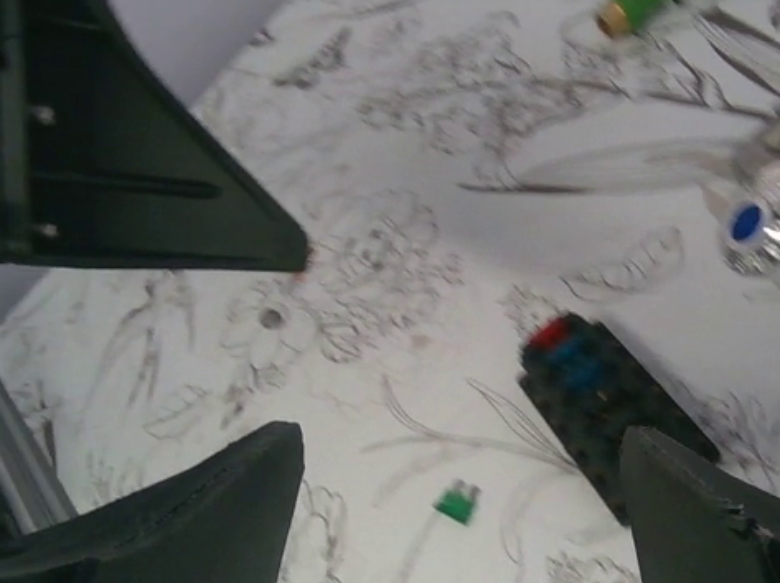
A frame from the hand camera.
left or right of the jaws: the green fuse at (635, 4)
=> right
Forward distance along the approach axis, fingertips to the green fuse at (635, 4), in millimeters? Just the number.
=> 361
